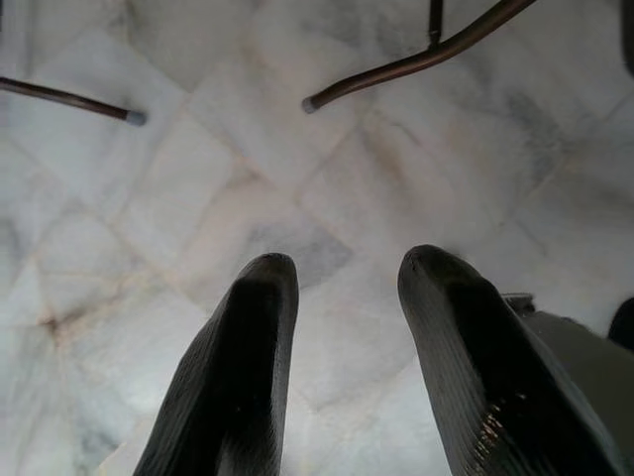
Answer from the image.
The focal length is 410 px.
nearest to cam (the spot at pixel [249, 212]|the spot at pixel [3, 113]) = The spot at pixel [249, 212]
nearest to cam (the spot at pixel [561, 144]|the spot at pixel [150, 218]) = The spot at pixel [561, 144]
the spot at pixel [150, 218] to the floor @ [296, 149] straight line = 312 millimeters
measured depth of the floor @ [296, 149] = 701 millimeters
camera depth of the spot at pixel [111, 431] = 764 millimeters
the spot at pixel [362, 364] camera range = 665 millimeters
the spot at pixel [318, 434] camera range = 676 millimeters
